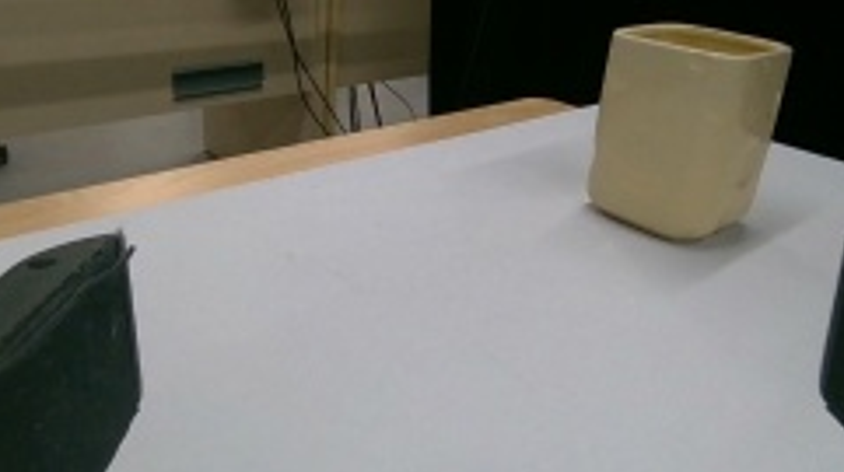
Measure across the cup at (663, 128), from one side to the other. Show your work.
Physical size ≈ 9.6 cm
Edges: (599, 115), (767, 149)
Apparent size = √((767 - 599)² + (149 - 115)²) = 171 px
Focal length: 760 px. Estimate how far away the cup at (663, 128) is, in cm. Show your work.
Distance = focal length · physical size / apparent size = 760 · 9.6 / 171 = 42.7 cm
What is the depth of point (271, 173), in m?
0.547
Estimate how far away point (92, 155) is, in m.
2.133
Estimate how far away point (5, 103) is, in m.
1.347
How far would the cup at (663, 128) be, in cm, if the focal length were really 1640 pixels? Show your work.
Distance = focal length · physical size / apparent size = 1640 · 9.6 / 171 = 92.1 cm
